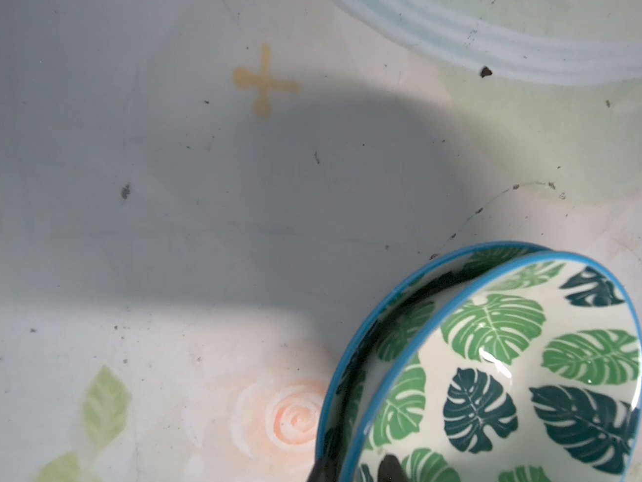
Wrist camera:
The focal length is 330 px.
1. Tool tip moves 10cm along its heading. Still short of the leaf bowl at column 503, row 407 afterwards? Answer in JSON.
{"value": false}
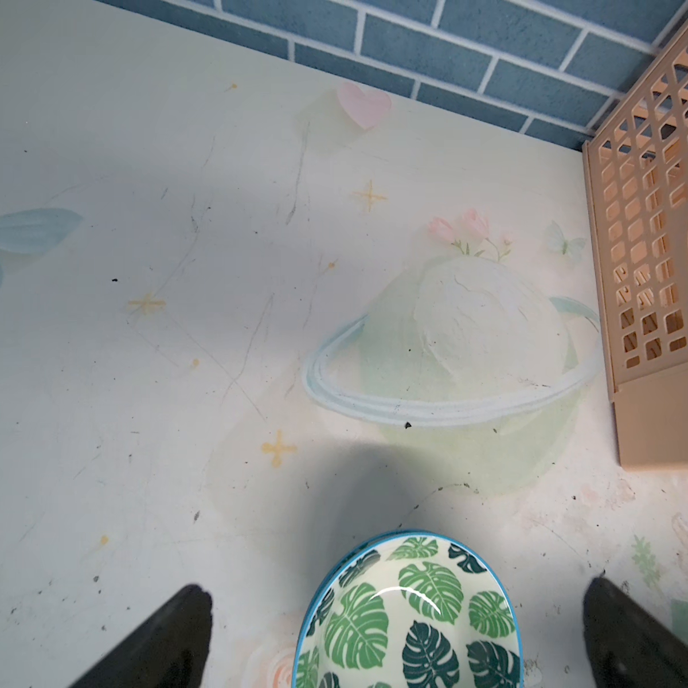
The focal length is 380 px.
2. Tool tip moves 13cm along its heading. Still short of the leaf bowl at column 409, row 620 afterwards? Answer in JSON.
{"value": false}
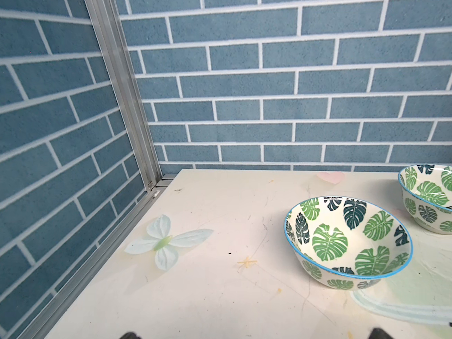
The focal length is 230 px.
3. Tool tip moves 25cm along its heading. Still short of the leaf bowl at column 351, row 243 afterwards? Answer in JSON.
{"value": false}
